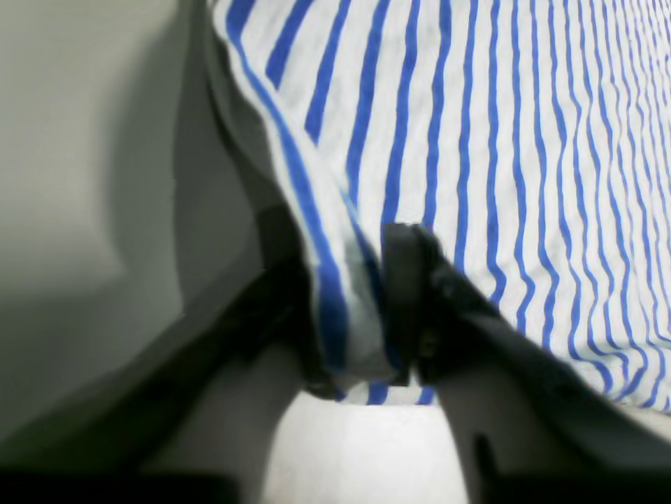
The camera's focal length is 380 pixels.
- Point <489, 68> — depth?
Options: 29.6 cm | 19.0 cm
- 19.0 cm
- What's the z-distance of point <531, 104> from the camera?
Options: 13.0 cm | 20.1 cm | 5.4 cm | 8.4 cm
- 20.1 cm
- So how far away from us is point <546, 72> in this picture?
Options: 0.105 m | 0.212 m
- 0.212 m
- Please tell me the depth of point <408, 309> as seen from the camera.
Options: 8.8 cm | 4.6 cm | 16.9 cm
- 8.8 cm
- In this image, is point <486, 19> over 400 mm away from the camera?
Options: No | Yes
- No
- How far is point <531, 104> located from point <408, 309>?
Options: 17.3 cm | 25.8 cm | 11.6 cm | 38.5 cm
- 17.3 cm
